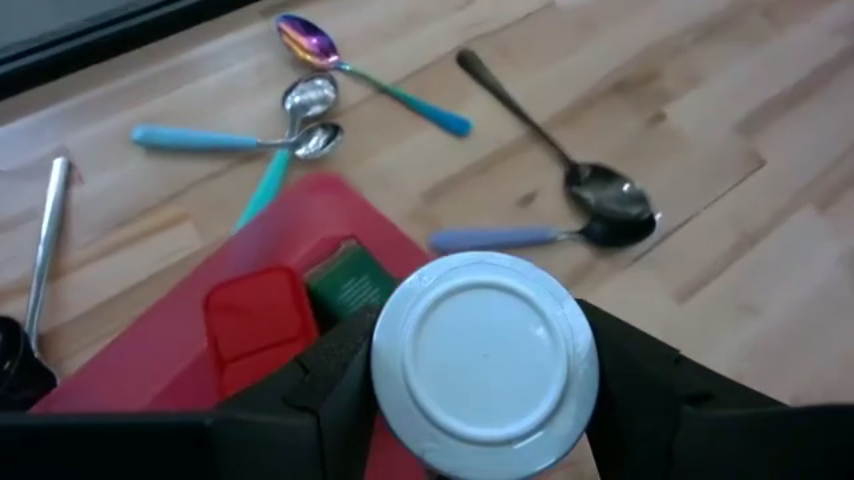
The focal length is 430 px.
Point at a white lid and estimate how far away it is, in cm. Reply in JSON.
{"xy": [485, 360], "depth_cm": 8.1}
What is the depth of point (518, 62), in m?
0.373
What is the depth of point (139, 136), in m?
0.307
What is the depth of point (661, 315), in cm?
30.4
